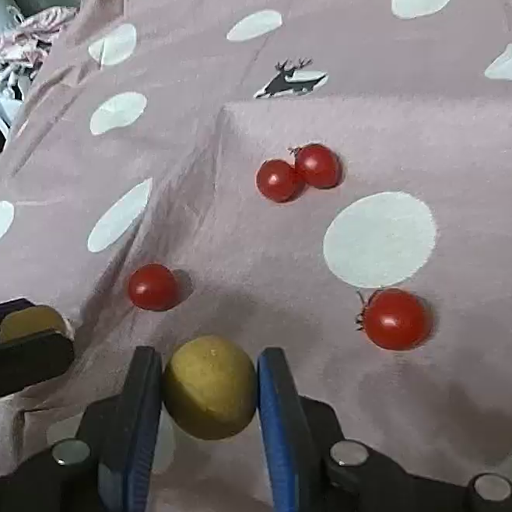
Width of the red tomato at 152,286 please.
~3.1 cm
Give the depth of the red tomato at 152,286 relative to the camera.
~28.9 cm
